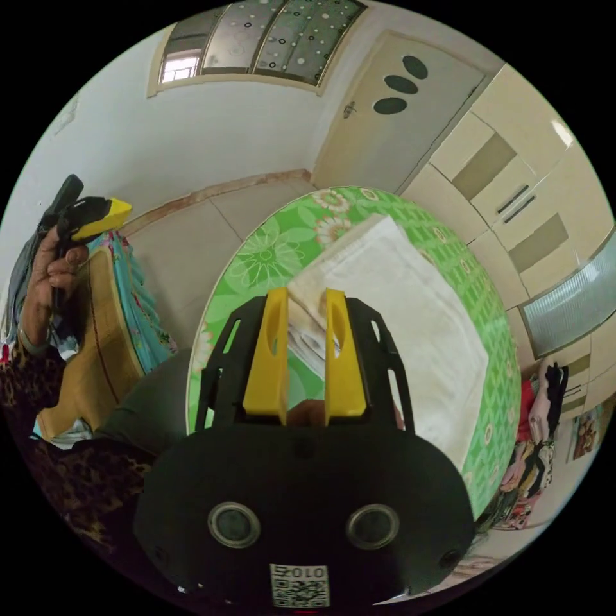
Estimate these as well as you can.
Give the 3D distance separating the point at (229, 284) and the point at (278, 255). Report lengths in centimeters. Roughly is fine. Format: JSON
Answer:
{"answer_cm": 10}
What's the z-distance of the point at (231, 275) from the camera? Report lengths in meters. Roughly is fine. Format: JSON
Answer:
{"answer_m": 0.26}
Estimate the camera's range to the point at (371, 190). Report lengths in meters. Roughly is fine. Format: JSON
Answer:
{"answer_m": 0.52}
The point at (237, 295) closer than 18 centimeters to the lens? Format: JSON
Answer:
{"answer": false}
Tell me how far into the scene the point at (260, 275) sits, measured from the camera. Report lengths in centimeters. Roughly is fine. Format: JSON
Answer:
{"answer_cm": 28}
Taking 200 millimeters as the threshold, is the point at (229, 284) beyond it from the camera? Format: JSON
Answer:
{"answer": true}
